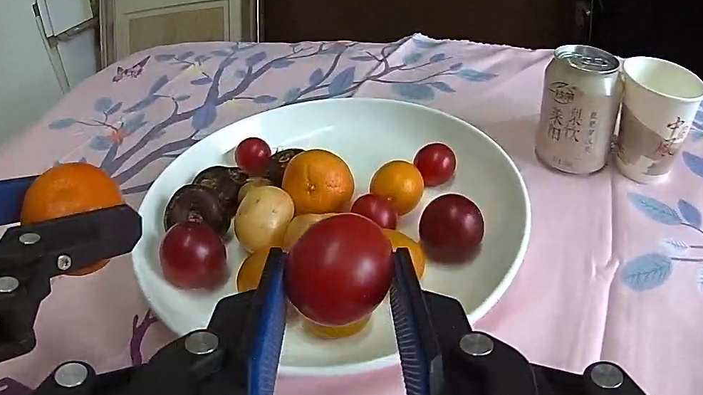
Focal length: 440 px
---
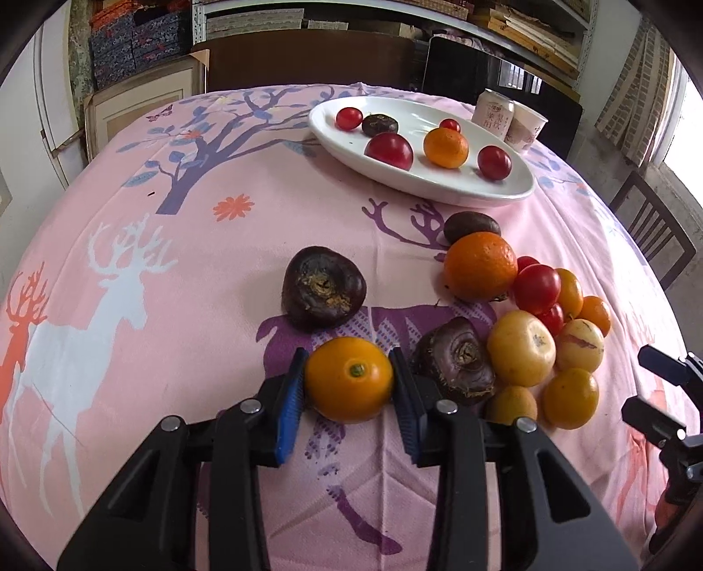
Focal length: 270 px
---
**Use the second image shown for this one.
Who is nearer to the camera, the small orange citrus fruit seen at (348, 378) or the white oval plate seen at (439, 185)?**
the small orange citrus fruit

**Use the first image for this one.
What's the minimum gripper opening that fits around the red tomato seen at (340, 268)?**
around 28 millimetres

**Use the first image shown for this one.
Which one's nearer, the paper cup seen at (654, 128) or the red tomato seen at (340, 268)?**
the red tomato

